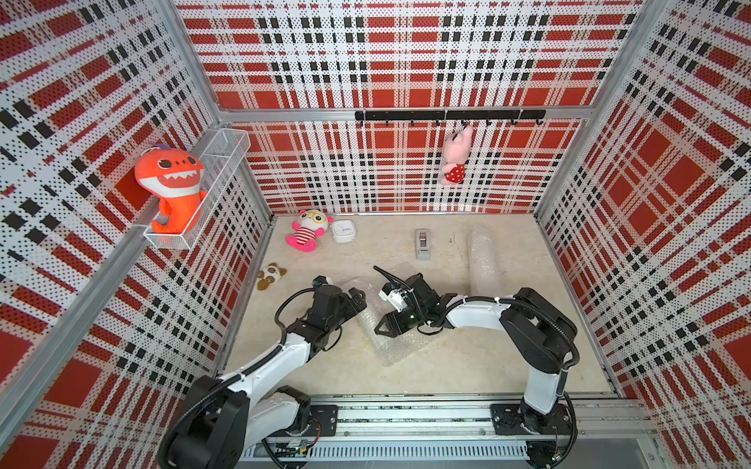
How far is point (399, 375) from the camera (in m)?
0.828
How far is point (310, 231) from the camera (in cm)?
110.4
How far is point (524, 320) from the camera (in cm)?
50.0
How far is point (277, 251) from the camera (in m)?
1.124
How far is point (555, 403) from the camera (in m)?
0.643
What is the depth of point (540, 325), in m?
0.528
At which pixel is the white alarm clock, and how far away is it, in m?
(344, 230), 1.141 m
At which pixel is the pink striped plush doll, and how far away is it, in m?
(311, 224), 1.118 m
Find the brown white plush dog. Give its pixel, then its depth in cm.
(271, 273), 101.3 cm
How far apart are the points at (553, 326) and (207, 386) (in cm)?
54.1
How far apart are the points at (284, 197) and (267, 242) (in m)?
0.199
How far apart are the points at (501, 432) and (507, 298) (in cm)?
42.0
